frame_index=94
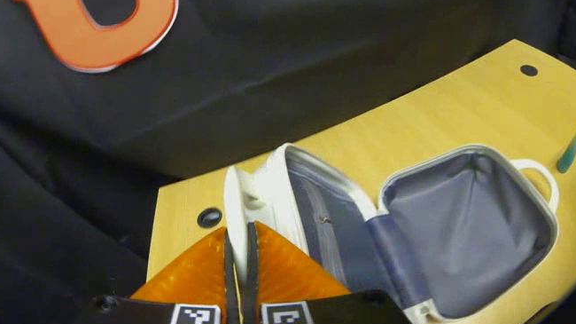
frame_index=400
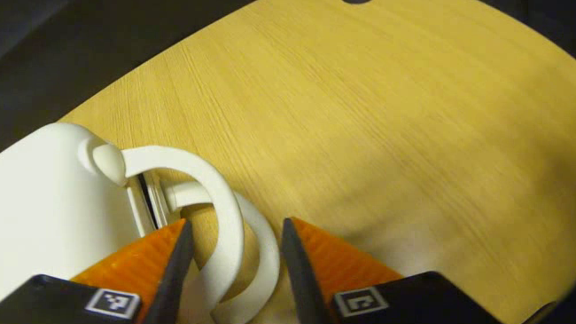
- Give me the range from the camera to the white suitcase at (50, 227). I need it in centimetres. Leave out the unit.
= 9.6
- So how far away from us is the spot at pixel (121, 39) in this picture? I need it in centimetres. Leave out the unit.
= 32.1
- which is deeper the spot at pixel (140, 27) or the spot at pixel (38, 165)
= spot at pixel (140, 27)
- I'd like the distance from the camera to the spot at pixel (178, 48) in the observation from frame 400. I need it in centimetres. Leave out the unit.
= 37.3
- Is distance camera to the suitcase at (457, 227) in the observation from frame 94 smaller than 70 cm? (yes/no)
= yes
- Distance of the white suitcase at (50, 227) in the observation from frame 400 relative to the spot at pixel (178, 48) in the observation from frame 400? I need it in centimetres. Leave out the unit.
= 36.9
